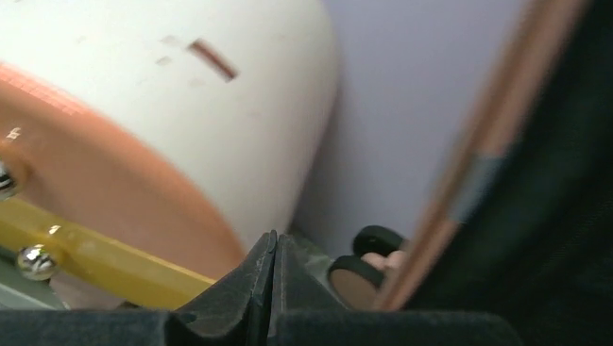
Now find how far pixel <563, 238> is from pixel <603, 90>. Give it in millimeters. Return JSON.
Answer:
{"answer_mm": 60}
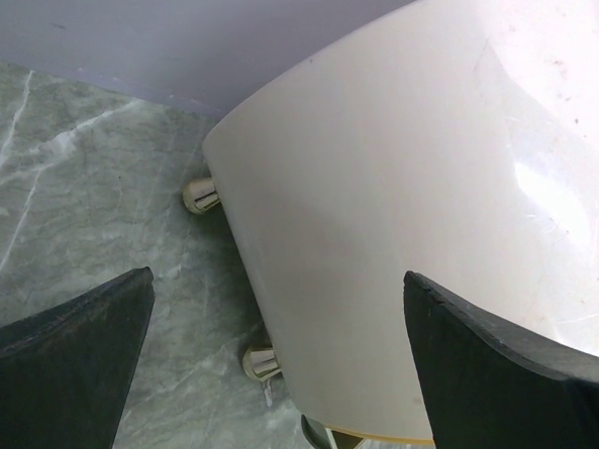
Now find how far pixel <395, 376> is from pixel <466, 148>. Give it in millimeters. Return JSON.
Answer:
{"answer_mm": 95}
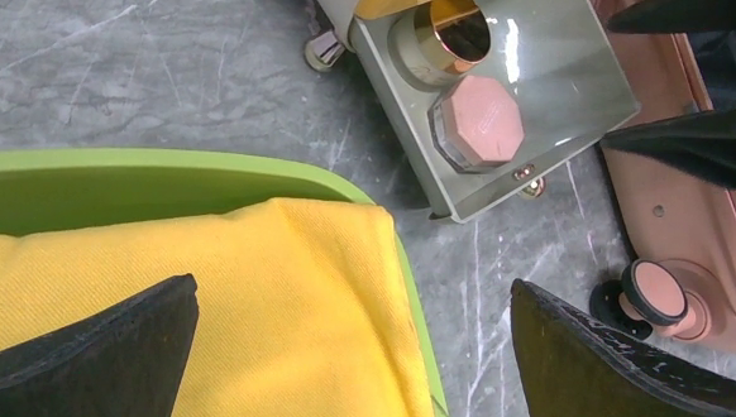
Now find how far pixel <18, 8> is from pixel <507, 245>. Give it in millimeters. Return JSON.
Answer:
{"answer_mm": 352}
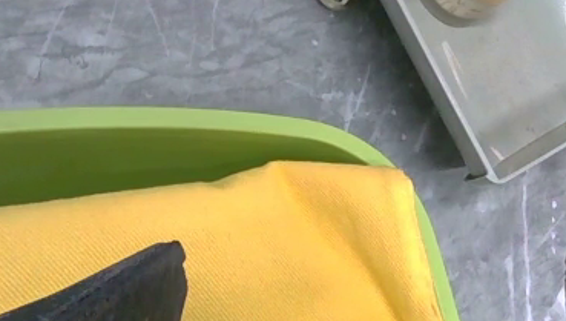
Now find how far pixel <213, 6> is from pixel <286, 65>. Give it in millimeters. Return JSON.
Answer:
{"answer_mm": 49}
